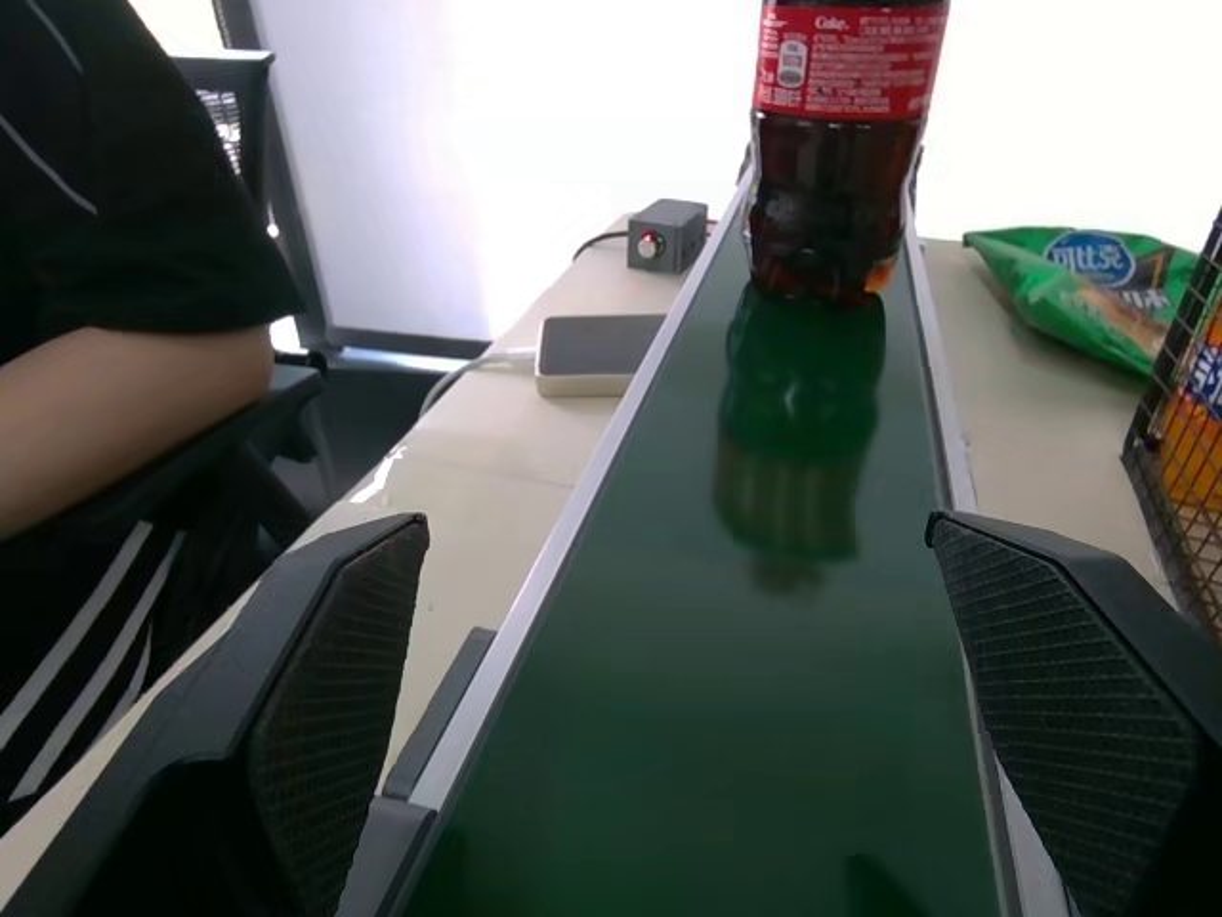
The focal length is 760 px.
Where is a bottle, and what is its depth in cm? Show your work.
Location: (846, 71)
Edge pixels: (752, 138), (916, 153)
Size in pixels = sqrt((916 - 752)^2 + (153 - 138)^2) = 165 px
Physical size ≈ 5.6 cm
Distance = focal length * physical size / size in pixels = 760 * 5.6 / 165 = 25.8 cm
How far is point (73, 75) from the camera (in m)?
0.400
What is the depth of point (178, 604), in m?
0.632
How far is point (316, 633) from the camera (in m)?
0.068
